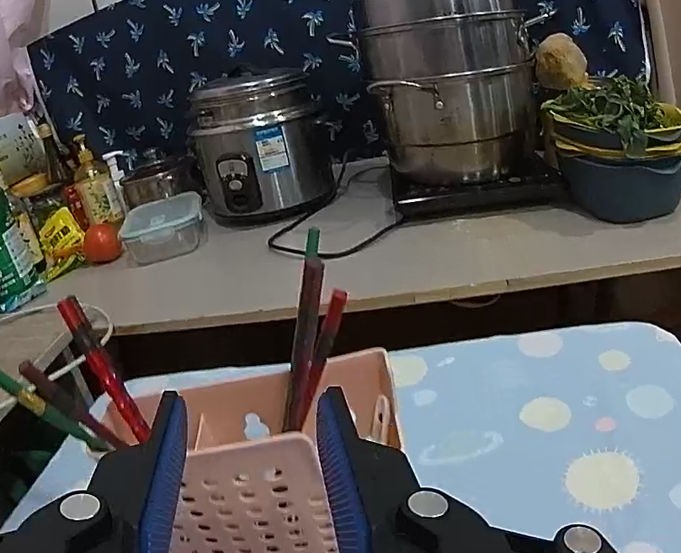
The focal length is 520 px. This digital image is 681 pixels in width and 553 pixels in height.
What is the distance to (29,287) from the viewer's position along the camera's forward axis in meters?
0.80

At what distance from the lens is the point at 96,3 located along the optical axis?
1.10 metres

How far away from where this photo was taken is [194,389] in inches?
12.71

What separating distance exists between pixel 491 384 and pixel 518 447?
0.295 ft

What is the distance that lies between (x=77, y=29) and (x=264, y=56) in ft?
1.55

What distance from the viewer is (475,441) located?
420 mm

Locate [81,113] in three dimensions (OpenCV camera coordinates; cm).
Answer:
(-63.9, -41.8, 115.0)

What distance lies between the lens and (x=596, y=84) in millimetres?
866

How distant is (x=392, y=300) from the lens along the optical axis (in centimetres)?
62.4

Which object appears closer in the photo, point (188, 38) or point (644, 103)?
point (644, 103)

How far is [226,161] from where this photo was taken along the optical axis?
34.25 inches

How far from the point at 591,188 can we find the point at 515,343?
30.1 centimetres

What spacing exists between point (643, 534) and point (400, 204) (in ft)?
1.97

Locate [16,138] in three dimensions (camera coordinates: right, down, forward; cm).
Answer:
(-76.6, -34.0, 104.6)

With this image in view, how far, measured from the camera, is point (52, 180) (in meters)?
1.03

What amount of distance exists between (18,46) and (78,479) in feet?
3.63

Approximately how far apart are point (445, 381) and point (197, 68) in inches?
36.13

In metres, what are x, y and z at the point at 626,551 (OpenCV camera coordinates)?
(0.205, 0.183, 0.282)

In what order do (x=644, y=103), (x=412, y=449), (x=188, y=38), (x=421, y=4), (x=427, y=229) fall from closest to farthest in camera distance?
(x=412, y=449) < (x=644, y=103) < (x=421, y=4) < (x=427, y=229) < (x=188, y=38)

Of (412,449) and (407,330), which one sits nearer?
(412,449)

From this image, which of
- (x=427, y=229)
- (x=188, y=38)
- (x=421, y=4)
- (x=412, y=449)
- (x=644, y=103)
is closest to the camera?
(x=412, y=449)

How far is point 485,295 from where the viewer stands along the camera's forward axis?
2.012 ft

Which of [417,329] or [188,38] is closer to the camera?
[417,329]
